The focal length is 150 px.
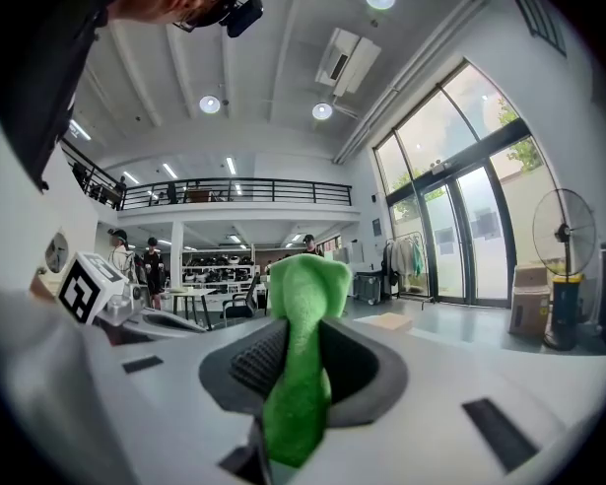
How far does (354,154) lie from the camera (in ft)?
15.16

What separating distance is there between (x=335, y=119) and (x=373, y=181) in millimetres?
2637

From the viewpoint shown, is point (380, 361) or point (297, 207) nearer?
point (380, 361)

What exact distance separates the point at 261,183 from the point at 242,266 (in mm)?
2527

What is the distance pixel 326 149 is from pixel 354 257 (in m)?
4.02

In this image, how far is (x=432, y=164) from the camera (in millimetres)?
2315

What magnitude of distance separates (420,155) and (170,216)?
21.157ft

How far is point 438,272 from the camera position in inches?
94.20

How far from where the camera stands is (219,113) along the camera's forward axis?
3890mm

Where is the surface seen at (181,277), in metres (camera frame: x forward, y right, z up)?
(3.241, -3.205, -0.926)

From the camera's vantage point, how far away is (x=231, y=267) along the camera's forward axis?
11.704 feet

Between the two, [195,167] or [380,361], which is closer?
[380,361]

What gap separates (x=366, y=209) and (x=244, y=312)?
4128 mm

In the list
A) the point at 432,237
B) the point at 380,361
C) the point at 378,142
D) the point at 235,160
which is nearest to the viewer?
the point at 380,361

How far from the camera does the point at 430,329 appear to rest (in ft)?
4.99

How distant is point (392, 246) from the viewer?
302.4 cm

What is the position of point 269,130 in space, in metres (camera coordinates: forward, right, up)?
(4.411, -1.182, 3.920)

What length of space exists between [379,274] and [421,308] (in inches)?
49.59

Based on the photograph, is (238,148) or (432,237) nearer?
(432,237)

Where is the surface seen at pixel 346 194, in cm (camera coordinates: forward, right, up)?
(495.2, 152.0, 168.0)

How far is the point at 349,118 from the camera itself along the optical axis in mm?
4016

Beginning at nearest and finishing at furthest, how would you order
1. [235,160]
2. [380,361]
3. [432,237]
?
[380,361] → [432,237] → [235,160]

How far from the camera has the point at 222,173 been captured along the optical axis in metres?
6.02
